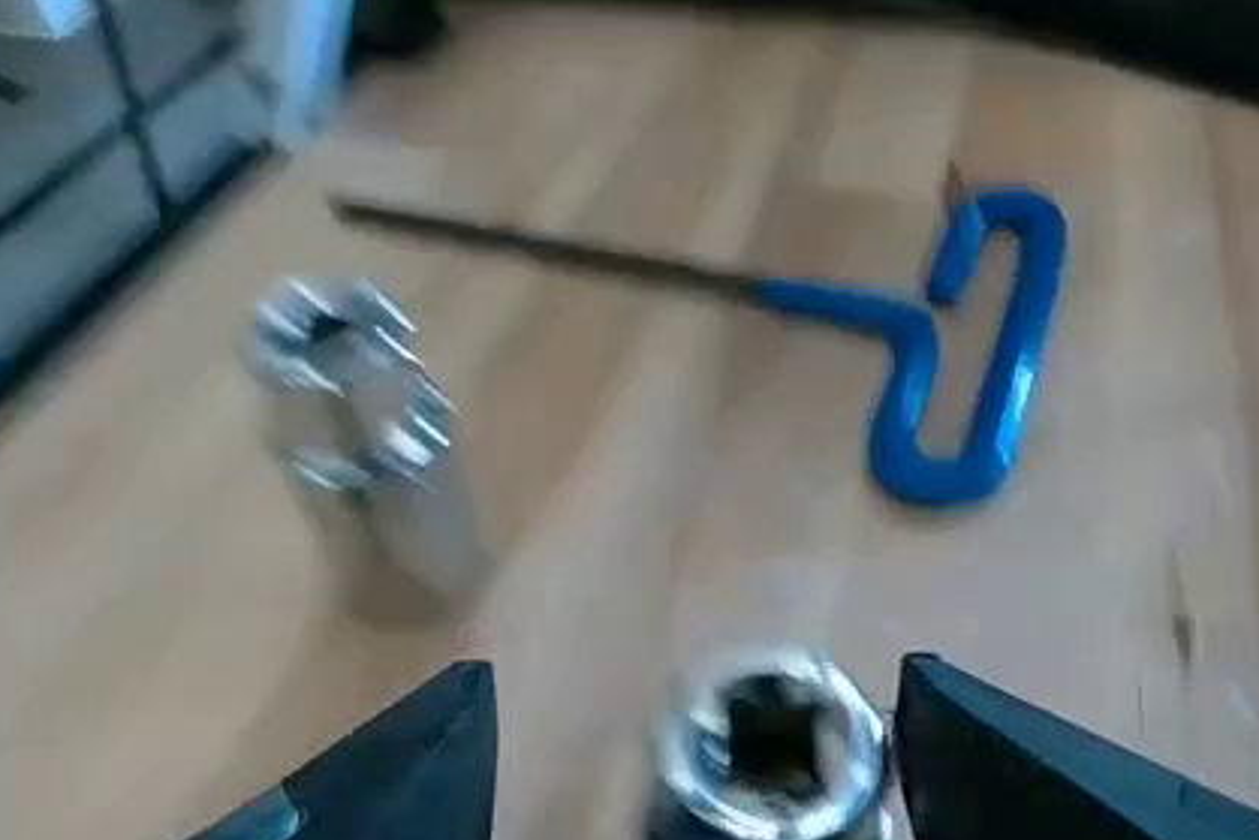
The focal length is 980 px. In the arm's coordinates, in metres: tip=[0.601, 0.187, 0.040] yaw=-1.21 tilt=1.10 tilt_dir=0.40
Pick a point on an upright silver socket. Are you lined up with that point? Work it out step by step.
Upright silver socket: pixel (760, 778)
Going straight down, the gripper lands at: (709, 720)
Offset right in the image ≈ 0.006 m
Offset up in the image ≈ -0.004 m
Image right, in the arm's axes = (cos(yaw), sin(yaw)) = (cos(-1.21), sin(-1.21)) = (0.353, -0.936)
Image up, in the arm's axes = (-sin(yaw), cos(yaw)) = (0.936, 0.353)
Move = offset right * image right + offset up * image up = 0.006 * (0.353, -0.936) + (-0.004) * (0.936, 0.353) = (-0.002, -0.007) m
New position = tip + move = (0.601, 0.187) + (-0.002, -0.007) = (0.599, 0.180) m
Length of the move = sqrt((-0.002)^2 + (-0.007)^2) = 0.007 m
Lined up (within 0.02 m)? 0.007 < 0.02, so yes
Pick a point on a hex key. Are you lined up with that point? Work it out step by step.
Hex key: pixel (971, 383)
Going straight down, the gripper lands at: (709, 720)
Offset right in the image ≈ 0.061 m
Offset up in the image ≈ 0.100 m
Image right, in the arm's axes = (cos(yaw), sin(yaw)) = (cos(-1.21), sin(-1.21)) = (0.353, -0.936)
Image up, in the arm's axes = (-sin(yaw), cos(yaw)) = (0.936, 0.353)
Move = offset right * image right + offset up * image up = 0.061 * (0.353, -0.936) + 0.100 * (0.936, 0.353) = (0.115, -0.022) m
New position = tip + move = (0.601, 0.187) + (0.115, -0.022) = (0.716, 0.165) m
Length of the move = sqrt(0.115^2 + (-0.022)^2) = 0.117 m
Lined up (within 0.02 m)? 0.117 >= 0.02, so no
